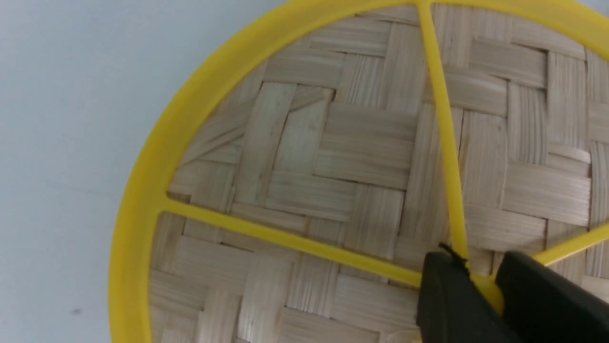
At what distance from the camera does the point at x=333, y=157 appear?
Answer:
0.142 meters
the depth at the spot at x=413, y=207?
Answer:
0.135 meters
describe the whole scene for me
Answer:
A round woven piece made of flat tan strips, with a yellow rim and yellow bars crossing it, sits against a plain pale grey surface. Dark gripper fingers reach in from the lower right, over the spot where the yellow bars come together.
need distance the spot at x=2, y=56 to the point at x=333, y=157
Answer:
0.190 meters
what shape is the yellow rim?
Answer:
Round, like a ring
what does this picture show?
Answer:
A close-up of a black gripper at the yellow bars of a round, woven, tan object with a yellow rim.
